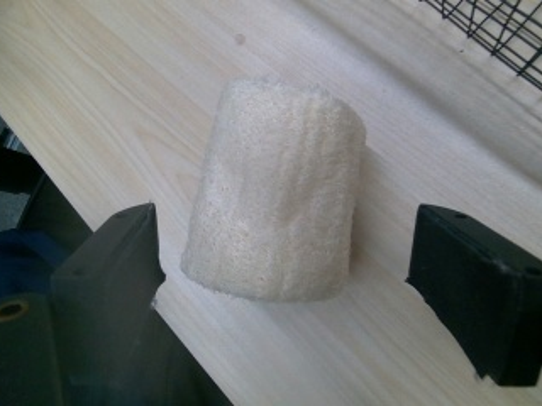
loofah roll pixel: <278, 190>
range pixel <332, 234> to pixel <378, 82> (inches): 3.2
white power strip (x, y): not visible
